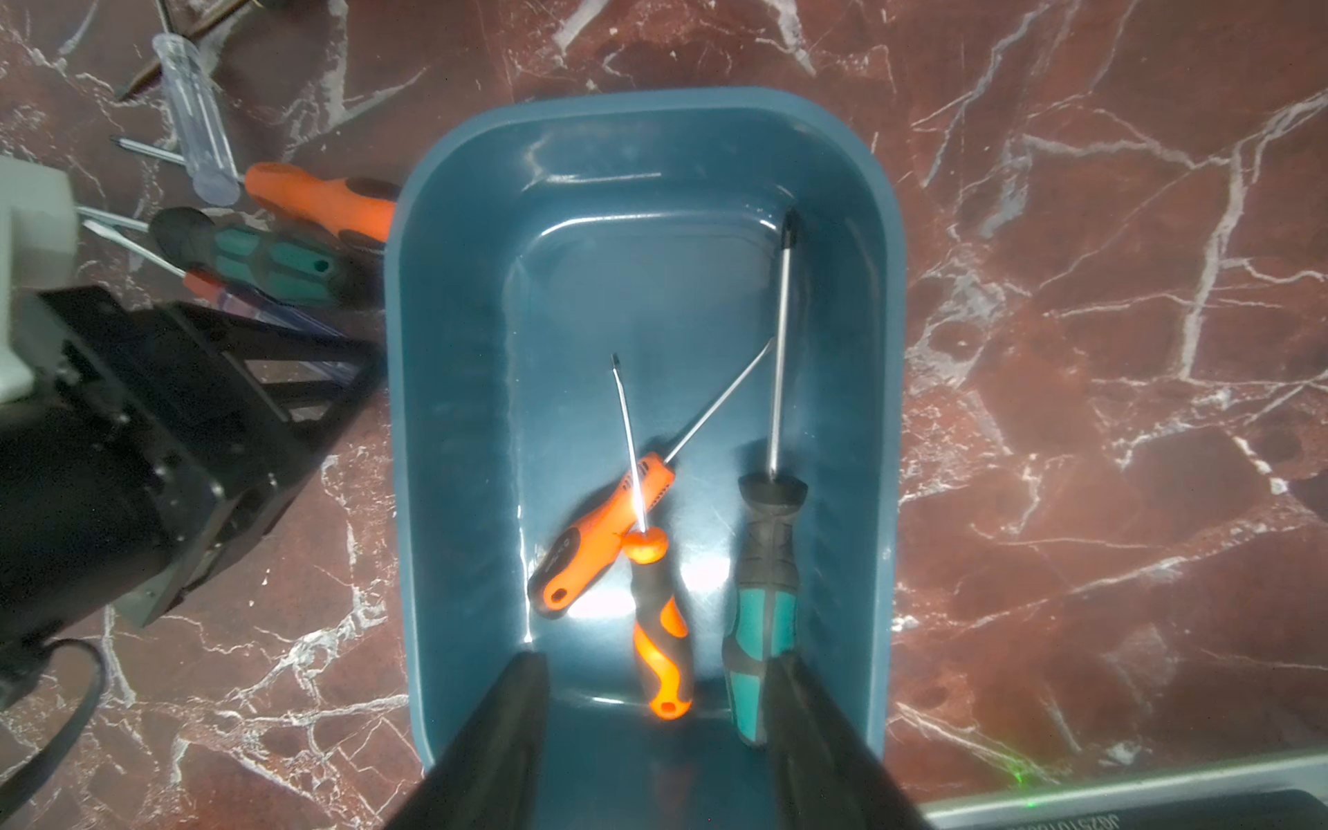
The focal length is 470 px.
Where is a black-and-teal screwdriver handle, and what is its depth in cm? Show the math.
Pixel: (763, 635)
Edges: (748, 743), (775, 478)
Apparent span = √((775 − 748)² + (743 − 478)²) = 266 px
Actual span ≈ 10.5 cm
Distance from the camera = focal length × actual span ÷ apparent span = 470 × 10.5 ÷ 266 = 18.6 cm
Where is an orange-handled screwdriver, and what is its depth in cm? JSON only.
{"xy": [588, 546], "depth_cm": 20.0}
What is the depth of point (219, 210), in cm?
23.5
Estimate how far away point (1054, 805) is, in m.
0.21
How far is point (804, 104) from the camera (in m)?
0.13
